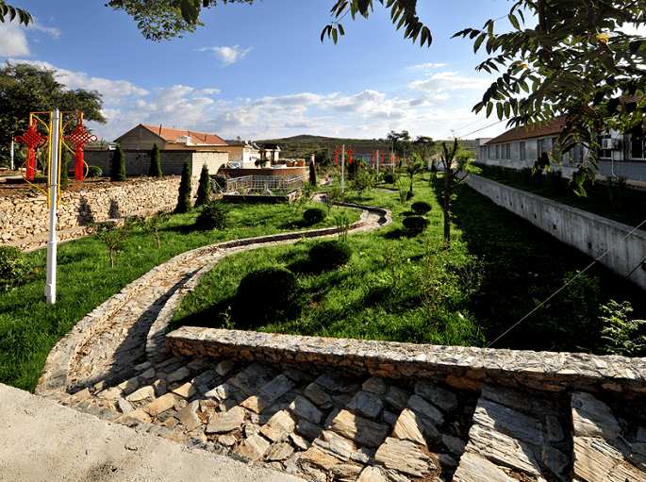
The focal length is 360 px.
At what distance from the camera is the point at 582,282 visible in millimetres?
6191

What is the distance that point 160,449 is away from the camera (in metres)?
3.27

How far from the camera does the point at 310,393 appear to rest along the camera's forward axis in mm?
4328

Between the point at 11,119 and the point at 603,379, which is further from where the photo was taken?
the point at 11,119

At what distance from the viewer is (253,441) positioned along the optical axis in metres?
3.61

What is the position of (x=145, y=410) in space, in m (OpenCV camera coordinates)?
(-2.12, 2.03, 4.31)

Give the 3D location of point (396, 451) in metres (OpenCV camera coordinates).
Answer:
(0.64, 1.82, 3.12)

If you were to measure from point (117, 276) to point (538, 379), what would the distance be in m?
8.42

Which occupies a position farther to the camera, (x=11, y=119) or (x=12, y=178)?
(x=11, y=119)

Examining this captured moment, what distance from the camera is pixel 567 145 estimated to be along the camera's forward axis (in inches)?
118

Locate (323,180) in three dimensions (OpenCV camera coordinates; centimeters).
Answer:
(0, -689, 4109)

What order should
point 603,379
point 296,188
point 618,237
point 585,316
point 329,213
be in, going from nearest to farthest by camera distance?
point 603,379 < point 585,316 < point 618,237 < point 329,213 < point 296,188

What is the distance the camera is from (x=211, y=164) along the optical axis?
2622 cm

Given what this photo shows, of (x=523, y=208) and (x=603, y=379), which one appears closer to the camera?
(x=603, y=379)

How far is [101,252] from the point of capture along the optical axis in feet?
33.7

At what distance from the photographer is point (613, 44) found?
253 cm

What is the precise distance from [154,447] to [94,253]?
8512 mm

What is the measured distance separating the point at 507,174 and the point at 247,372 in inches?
1023

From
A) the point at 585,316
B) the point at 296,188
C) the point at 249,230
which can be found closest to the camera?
the point at 585,316

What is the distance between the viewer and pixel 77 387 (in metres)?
5.03

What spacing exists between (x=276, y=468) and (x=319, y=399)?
1.11m

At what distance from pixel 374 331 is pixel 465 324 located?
1.37m

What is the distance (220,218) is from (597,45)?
42.2 feet
